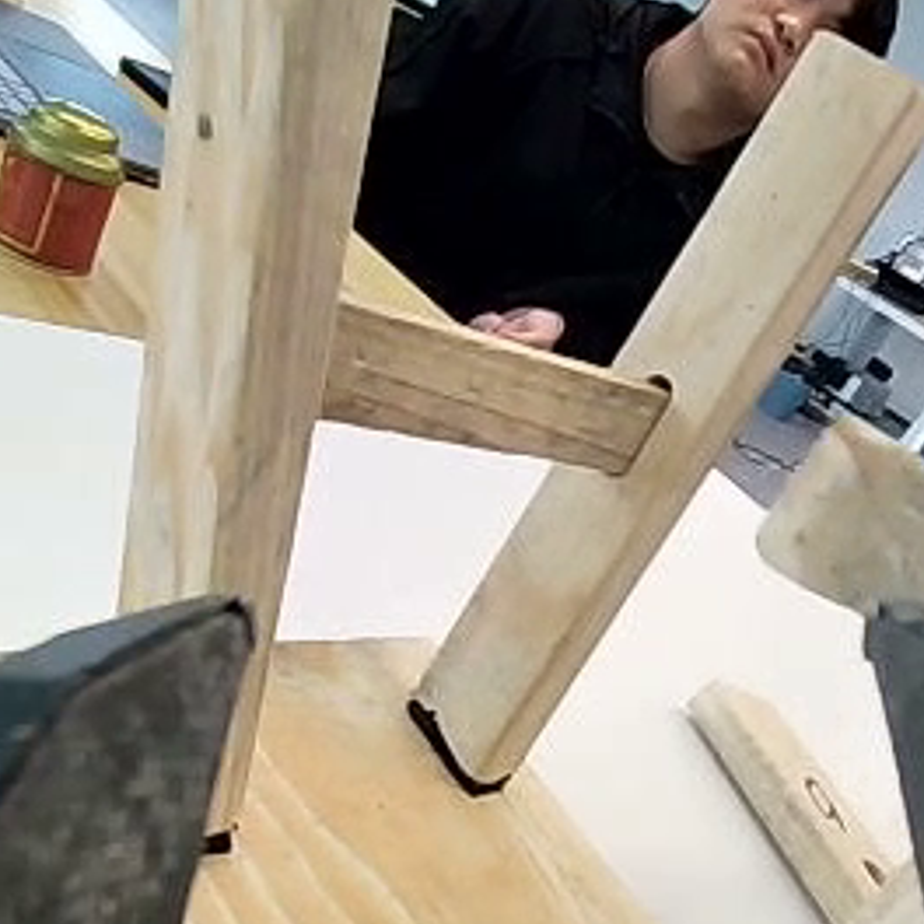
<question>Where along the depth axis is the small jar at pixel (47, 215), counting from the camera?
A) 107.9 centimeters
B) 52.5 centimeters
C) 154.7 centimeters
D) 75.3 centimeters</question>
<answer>B)</answer>
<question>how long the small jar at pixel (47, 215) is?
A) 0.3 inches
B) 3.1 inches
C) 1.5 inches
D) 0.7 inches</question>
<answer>B)</answer>
